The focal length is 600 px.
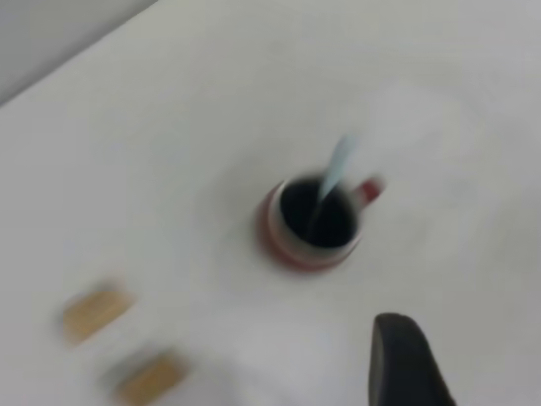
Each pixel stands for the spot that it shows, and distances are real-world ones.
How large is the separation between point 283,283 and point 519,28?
386 mm

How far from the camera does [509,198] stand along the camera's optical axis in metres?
0.630

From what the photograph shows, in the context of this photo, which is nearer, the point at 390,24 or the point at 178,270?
the point at 178,270

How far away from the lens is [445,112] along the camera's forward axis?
2.137ft

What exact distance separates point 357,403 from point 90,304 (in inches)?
10.33

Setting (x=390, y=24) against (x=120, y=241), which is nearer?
(x=120, y=241)

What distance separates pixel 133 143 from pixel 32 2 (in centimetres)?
15.6

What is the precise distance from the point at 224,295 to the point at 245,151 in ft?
0.492

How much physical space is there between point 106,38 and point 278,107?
0.195 meters

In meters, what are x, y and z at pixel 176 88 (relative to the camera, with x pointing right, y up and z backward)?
(-0.098, 0.119, -0.632)

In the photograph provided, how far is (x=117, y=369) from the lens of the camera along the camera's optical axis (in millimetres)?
544

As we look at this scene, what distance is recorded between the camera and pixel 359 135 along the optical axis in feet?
2.099

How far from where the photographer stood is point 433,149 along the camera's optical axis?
640 millimetres

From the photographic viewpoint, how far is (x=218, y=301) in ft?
1.886

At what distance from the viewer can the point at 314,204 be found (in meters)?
0.515

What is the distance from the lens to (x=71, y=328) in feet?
1.773

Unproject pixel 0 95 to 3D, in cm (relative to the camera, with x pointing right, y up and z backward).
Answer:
(-27.4, 10.9, -61.8)

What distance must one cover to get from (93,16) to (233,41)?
14.6cm

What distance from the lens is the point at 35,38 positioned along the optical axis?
60.0 centimetres

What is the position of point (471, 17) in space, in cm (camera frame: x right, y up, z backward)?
(22.0, 20.4, -68.0)
